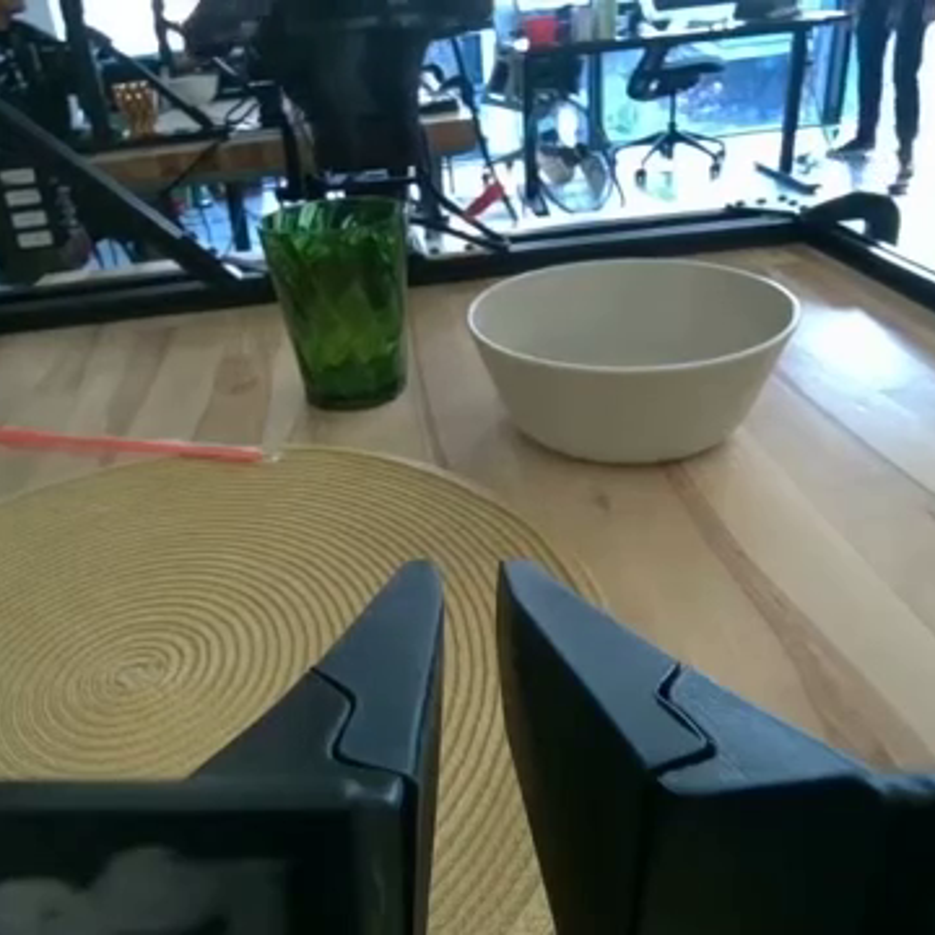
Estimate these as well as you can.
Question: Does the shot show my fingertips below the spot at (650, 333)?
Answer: yes

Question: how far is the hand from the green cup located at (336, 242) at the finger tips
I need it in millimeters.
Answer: 376

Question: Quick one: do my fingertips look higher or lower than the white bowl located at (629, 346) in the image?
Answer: lower

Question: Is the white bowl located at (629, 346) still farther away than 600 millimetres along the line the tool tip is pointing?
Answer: no

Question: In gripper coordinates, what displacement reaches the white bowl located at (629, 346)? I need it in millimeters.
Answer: 125 right, then 59 down, then 409 forward

